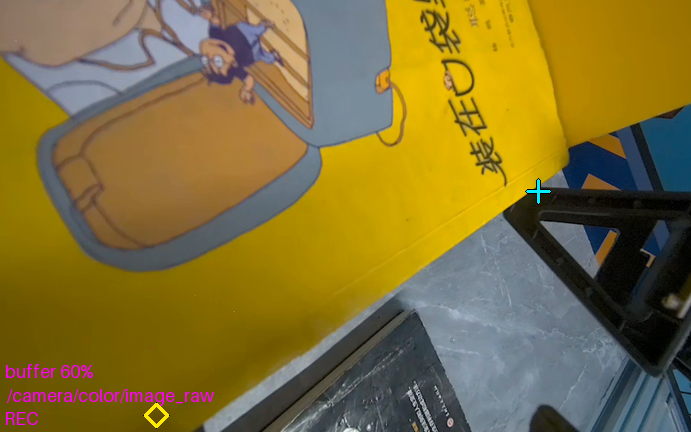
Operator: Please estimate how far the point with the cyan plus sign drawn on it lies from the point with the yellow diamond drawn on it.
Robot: About 16.0 cm.
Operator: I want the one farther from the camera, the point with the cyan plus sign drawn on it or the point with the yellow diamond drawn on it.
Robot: The point with the cyan plus sign drawn on it.
